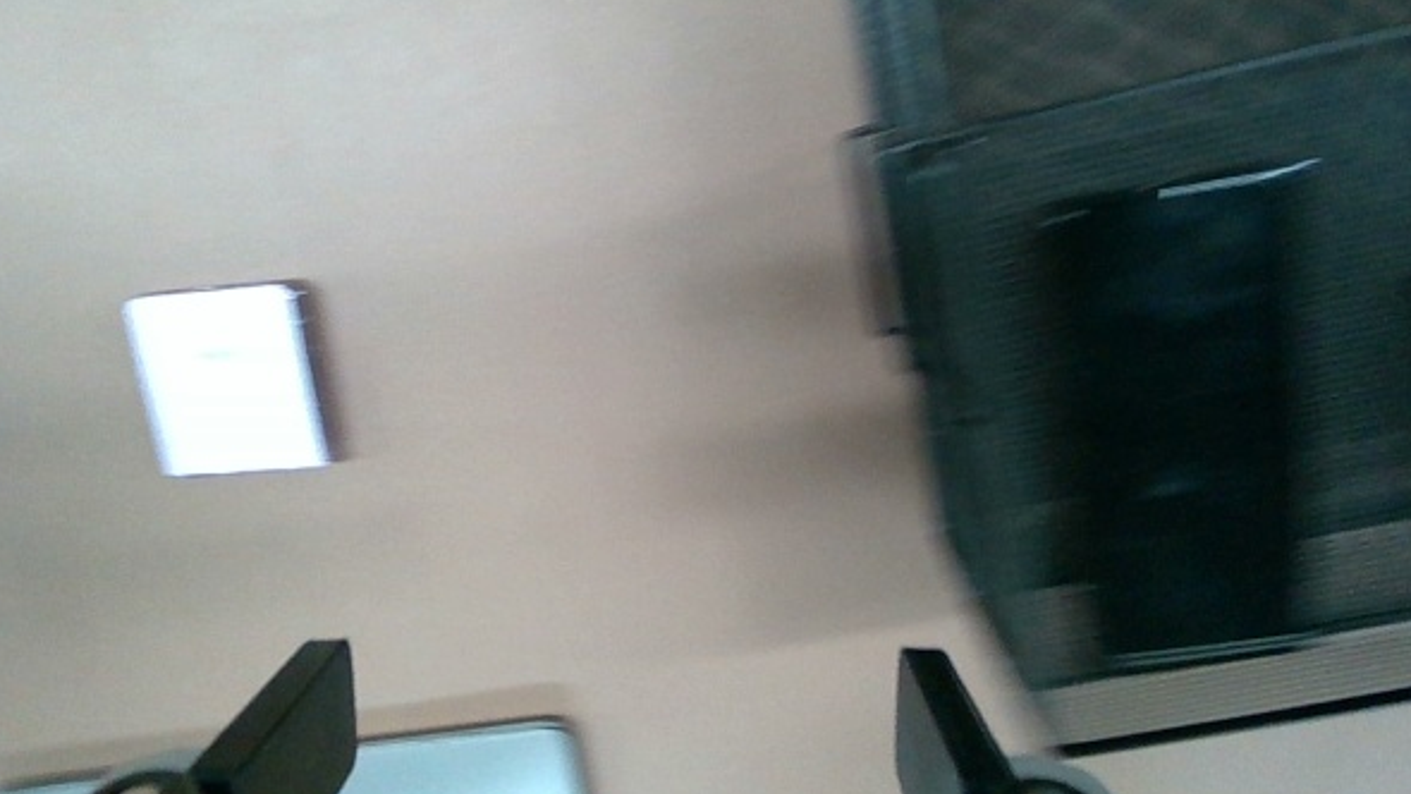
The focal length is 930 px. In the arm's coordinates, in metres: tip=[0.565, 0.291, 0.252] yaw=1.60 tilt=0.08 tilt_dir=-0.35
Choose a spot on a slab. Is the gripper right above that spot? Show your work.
Slab: pixel (1194, 414)
Going straight down, the gripper lands at: (681, 358)
Gap right in the image ≈ 0.165 m
Gap up in the image ≈ 0.009 m, ignoring height (the point only appears below the landing spot because of the viewpoint)
Image right, in the arm's axes = (cos(yaw), sin(yaw)) = (cos(1.60), sin(1.60)) = (-0.029, 1.000)
Image up, in the arm's axes = (-sin(yaw), cos(yaw)) = (-1.000, -0.029)
Move = gap right × image right + gap up × image up = 0.165 × (-0.029, 1.000) + 0.009 × (-1.000, -0.029) = (-0.014, 0.165) m
Goal = tip + move = (0.565, 0.291) + (-0.014, 0.165) = (0.551, 0.456) m
Distance to move = √((-0.014)² + 0.165²) = 0.166 m
Lined up (within 0.02 m)? 0.166 ≥ 0.02, so no
